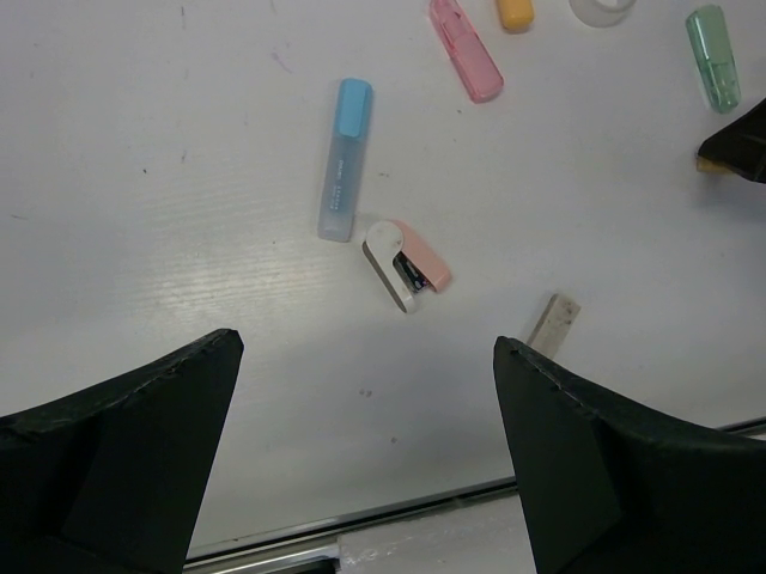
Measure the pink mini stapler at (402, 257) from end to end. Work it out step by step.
True size ≈ 5.6 cm
Edge pixels: (377, 223), (424, 288)
Size in pixels = √((424 - 377)² + (288 - 223)²) = 80 px
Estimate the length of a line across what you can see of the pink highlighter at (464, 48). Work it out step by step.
True size ≈ 2.6 cm
Edge pixels: (449, 56), (480, 40)
Size in pixels = √((480 - 449)² + (56 - 40)²) = 35 px
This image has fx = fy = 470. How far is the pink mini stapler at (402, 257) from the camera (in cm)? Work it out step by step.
Distance from the camera = focal length · true size / size in pixels = 470 · 5.6 / 80 = 32.9 cm
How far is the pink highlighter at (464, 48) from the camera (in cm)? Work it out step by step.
Distance from the camera = focal length · true size / size in pixels = 470 · 2.6 / 35 = 34.9 cm
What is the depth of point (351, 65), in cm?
34.7
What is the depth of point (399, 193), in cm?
34.8
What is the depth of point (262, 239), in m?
0.334
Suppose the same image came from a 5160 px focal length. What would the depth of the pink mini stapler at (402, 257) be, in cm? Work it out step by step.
Distance from the camera = focal length · true size / size in pixels = 5160 · 5.6 / 80 = 361.2 cm
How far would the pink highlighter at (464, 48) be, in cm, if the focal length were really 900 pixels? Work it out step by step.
Distance from the camera = focal length · true size / size in pixels = 900 · 2.6 / 35 = 66.9 cm
